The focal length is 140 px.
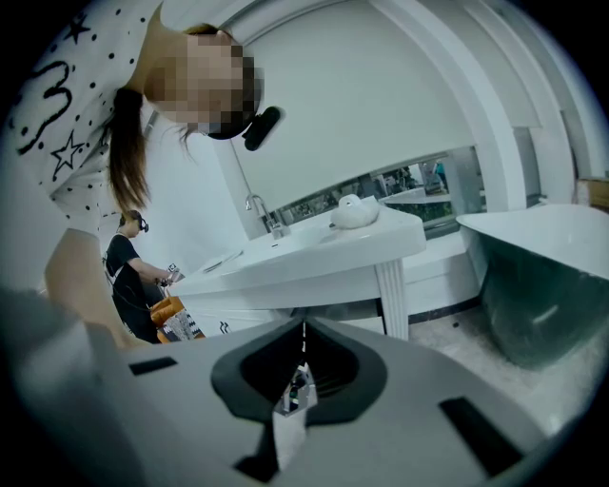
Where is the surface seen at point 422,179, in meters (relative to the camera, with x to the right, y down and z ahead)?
(1.139, -0.644, 1.110)

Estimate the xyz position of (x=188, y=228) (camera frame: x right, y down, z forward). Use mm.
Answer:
(-1065, -146, 1081)

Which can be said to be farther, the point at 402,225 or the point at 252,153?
the point at 252,153

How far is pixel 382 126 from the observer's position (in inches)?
23.52

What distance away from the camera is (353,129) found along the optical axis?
652mm

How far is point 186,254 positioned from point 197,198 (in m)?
0.673

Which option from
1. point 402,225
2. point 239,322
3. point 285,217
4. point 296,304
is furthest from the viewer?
point 285,217

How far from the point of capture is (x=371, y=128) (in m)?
0.621

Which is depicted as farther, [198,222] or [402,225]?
[198,222]

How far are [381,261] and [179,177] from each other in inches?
60.79

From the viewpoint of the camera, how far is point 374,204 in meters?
0.367

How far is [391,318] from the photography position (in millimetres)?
259

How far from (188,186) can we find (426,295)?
72.22 inches

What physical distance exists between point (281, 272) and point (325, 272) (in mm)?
82

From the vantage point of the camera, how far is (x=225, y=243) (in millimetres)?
971

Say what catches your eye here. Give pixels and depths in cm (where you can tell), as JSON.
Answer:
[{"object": "white tub", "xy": [542, 277]}, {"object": "tap", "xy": [270, 224], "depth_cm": 72.4}, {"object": "white sink console", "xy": [313, 252], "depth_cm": 22.5}]

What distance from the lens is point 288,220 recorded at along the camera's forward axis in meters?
1.398

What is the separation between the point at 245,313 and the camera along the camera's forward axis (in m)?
0.409
